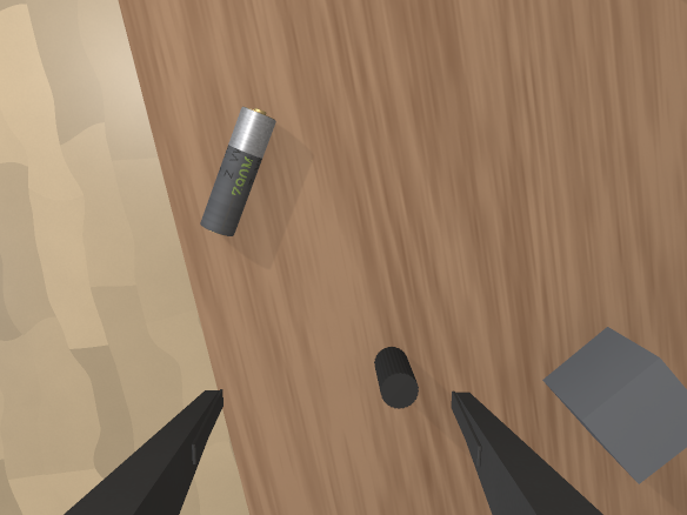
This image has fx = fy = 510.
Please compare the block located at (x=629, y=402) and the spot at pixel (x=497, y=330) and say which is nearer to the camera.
the block located at (x=629, y=402)
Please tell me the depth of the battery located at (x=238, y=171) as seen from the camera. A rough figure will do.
approx. 0.20m
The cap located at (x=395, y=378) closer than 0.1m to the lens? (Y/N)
N
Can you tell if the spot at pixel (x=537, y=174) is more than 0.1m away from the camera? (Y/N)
Y
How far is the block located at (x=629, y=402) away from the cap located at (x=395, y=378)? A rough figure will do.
approx. 0.09m
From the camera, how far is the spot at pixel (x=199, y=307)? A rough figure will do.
approx. 0.22m
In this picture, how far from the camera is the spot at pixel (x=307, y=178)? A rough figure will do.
approx. 0.22m
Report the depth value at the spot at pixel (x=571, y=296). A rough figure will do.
approx. 0.23m
